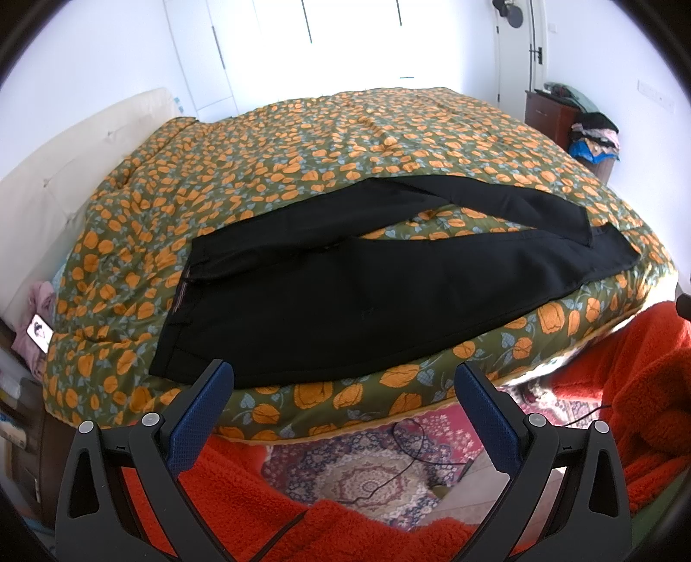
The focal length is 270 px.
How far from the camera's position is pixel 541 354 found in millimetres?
271

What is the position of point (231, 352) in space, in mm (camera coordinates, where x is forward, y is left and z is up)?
(343, 155, -92)

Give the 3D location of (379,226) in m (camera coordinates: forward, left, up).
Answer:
(0.486, -0.068, 0.113)

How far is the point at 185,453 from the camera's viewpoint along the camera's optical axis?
64 mm

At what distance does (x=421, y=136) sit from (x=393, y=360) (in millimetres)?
789

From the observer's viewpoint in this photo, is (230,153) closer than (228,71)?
Yes

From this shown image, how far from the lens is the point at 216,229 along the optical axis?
60.4 centimetres

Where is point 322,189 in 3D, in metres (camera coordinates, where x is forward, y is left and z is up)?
(0.634, 0.050, 0.243)

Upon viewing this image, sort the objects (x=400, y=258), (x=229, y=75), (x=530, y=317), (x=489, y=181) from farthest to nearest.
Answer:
(x=229, y=75)
(x=489, y=181)
(x=400, y=258)
(x=530, y=317)

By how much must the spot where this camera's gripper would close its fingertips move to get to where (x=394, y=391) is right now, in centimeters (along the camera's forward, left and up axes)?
(14.3, -5.7, -7.9)

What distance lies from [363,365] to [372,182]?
451mm

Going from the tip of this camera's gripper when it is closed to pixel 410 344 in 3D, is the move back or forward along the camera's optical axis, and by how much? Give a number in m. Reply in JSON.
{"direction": "forward", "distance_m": 0.184}

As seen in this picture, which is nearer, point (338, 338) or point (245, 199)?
point (338, 338)

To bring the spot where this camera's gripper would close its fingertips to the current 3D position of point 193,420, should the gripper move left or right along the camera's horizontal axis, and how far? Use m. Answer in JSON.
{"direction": "left", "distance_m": 0.052}

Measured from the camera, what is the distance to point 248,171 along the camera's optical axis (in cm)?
79.9

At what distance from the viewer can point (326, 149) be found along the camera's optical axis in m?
0.802

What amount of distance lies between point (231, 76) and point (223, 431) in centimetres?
260.7

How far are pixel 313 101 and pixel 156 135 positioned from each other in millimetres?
1008

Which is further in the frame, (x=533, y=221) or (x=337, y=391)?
(x=533, y=221)

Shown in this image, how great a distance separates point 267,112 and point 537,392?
197.0cm

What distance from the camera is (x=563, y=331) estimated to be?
10.60 inches

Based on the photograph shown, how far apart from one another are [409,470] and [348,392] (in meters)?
0.592

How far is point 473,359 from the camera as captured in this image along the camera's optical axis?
0.915 ft

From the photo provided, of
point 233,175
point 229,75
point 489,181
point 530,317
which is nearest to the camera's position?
point 530,317

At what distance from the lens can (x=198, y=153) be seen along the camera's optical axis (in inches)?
41.91

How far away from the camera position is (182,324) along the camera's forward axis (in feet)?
1.275

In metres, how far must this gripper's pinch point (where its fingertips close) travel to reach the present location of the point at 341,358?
0.198
